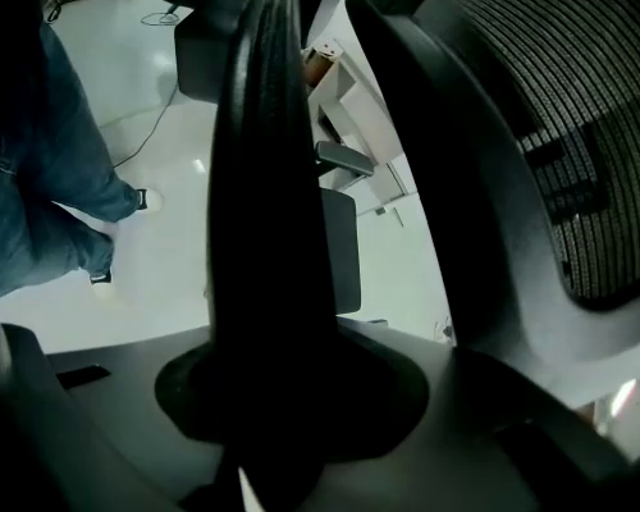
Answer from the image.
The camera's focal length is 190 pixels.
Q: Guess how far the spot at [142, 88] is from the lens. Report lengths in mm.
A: The depth is 498 mm.
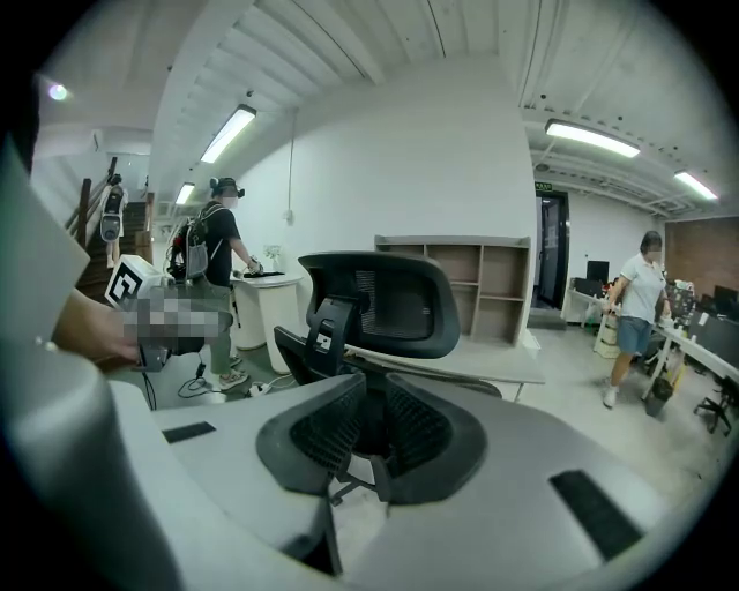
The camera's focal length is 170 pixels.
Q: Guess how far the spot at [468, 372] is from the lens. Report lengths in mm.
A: The depth is 690 mm.
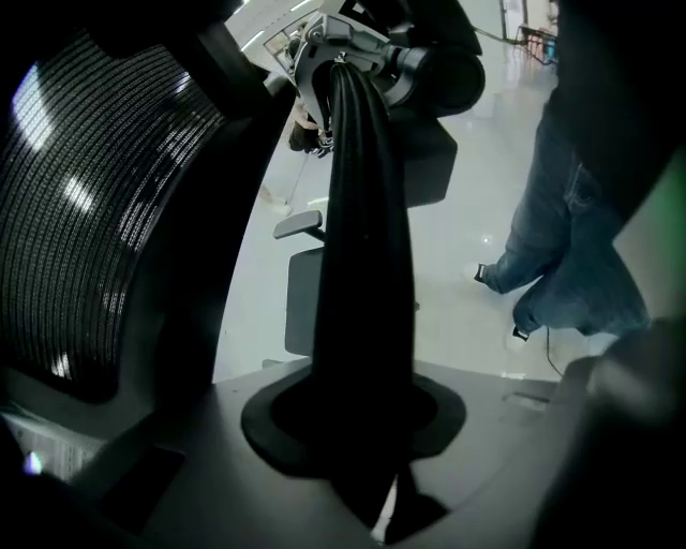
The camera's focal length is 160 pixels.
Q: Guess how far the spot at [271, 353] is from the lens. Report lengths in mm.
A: The depth is 1306 mm.
